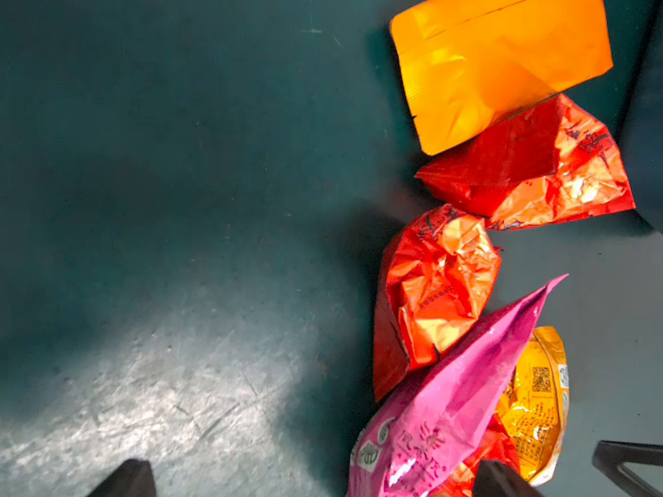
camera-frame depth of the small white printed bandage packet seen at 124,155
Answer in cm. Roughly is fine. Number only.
not found

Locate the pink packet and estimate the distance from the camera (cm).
445,409, 16 cm

